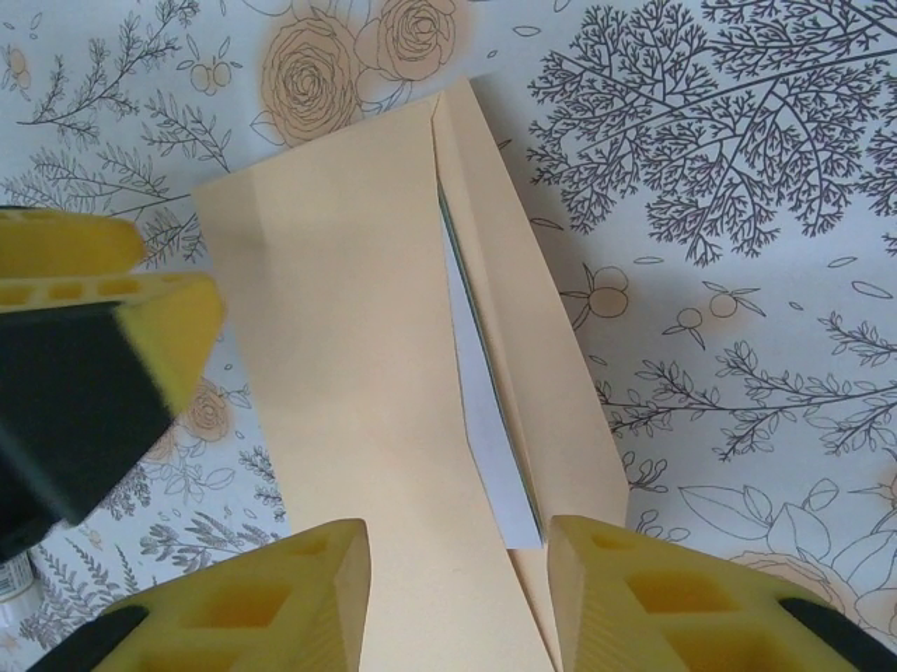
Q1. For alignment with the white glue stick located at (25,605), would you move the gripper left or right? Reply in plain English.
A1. Relative to my fingers, the white glue stick located at (25,605) is on my left.

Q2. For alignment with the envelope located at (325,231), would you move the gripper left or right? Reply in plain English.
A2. Relative to my fingers, the envelope located at (325,231) is on my left.

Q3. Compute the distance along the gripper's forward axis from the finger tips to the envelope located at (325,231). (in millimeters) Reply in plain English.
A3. In the pointing direction, the distance still to close between the jaws and the envelope located at (325,231) is 119 mm.

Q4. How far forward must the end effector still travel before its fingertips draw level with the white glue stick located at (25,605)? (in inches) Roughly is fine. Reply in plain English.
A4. For the fingertips to be even with the white glue stick located at (25,605), the arm must advance 7 in.

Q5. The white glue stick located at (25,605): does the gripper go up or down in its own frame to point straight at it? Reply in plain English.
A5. For pointing at the white glue stick located at (25,605), the required vertical shift in the gripper frame is down.

